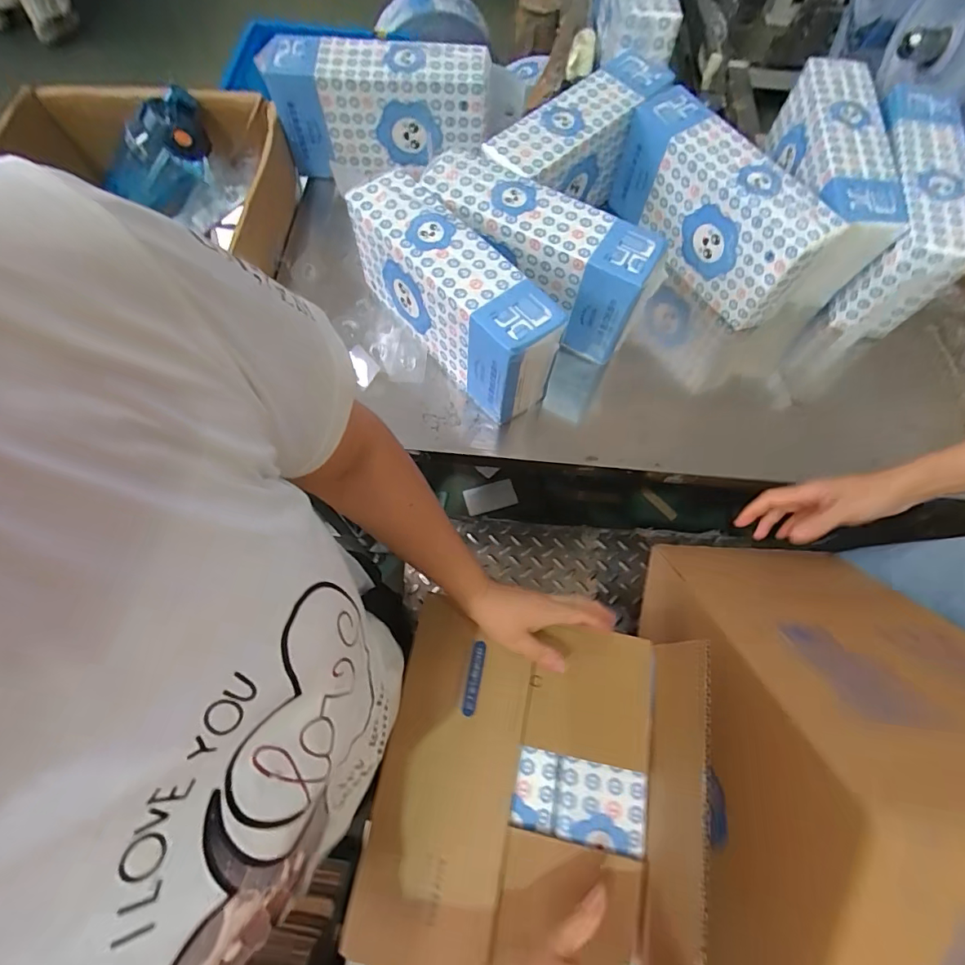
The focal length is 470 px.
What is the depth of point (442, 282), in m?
0.572
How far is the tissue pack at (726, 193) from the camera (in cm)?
71.7
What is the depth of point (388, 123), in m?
0.684
